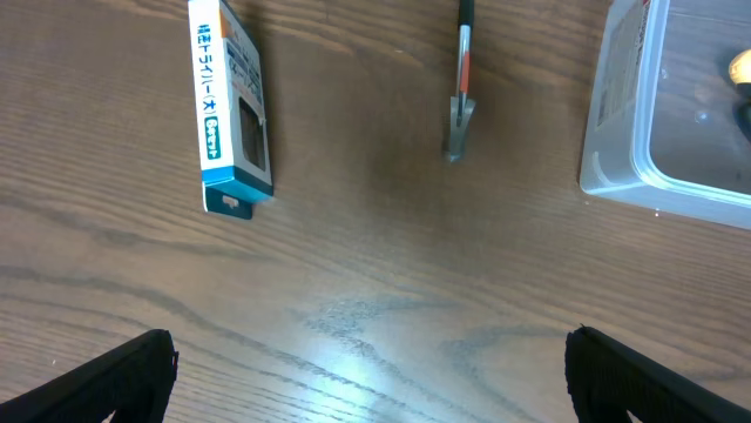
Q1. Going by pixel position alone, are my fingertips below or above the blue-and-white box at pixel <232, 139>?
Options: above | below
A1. below

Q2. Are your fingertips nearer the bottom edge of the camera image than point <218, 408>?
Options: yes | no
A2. no

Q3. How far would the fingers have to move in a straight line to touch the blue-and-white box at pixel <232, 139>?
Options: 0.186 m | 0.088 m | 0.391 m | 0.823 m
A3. 0.186 m

